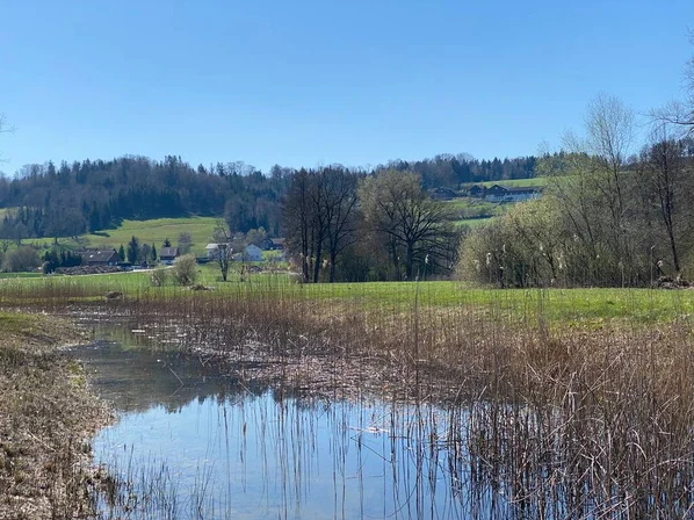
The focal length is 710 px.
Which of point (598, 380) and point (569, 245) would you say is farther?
point (569, 245)

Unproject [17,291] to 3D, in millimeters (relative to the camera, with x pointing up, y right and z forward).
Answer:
(-1512, -15591, 33469)

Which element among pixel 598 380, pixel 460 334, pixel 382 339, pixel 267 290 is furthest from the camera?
pixel 267 290

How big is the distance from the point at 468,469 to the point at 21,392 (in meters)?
6.29

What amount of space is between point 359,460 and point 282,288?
15.2 metres

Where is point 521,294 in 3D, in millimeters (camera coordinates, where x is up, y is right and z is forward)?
(-951, 4849, 19609)

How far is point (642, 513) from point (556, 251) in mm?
21219

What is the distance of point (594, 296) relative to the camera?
16875 millimetres

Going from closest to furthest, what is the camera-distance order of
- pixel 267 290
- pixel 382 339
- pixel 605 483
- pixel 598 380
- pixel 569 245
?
pixel 605 483 → pixel 598 380 → pixel 382 339 → pixel 267 290 → pixel 569 245

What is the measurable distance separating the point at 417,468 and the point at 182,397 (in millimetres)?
5903

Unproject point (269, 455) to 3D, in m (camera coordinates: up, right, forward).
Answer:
(-2.36, -0.93, 8.54)

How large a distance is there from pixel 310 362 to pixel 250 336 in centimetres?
464

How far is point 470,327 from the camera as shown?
38.3 ft

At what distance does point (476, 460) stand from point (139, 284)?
3894 centimetres

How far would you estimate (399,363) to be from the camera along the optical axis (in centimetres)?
1291

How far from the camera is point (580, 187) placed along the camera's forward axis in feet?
105

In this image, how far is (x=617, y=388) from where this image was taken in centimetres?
689

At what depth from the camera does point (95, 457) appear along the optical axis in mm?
8187

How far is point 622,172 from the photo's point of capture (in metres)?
31.7

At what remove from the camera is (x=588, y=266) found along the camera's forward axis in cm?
2463

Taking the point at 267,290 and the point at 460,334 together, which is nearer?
the point at 460,334

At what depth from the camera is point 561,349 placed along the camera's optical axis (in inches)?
375

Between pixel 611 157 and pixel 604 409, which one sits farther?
pixel 611 157
